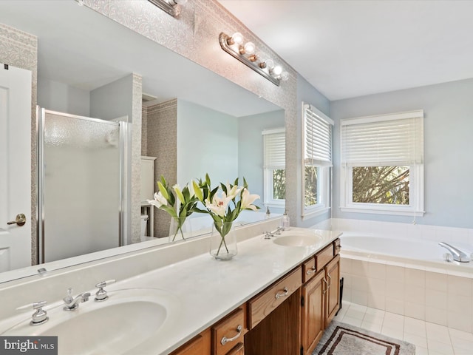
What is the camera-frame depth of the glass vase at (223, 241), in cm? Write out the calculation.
Opposite edges: (224, 223), (224, 260)
True span across the line of sight: about 21.2 cm
Span in the image = 260 - 223 = 37 px
Focal length: about 260 px
Depth = focal length * true span / span in the image = 260 * 21.2 / 37 = 149.0 cm
